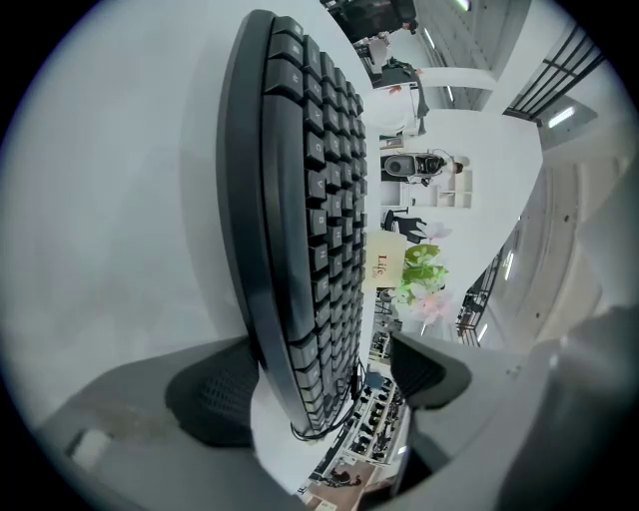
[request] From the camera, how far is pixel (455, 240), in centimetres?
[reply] 211.6
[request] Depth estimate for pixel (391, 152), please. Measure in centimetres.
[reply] 192.3
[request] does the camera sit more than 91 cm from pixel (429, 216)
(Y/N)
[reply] Y
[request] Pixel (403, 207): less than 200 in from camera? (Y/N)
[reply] Y
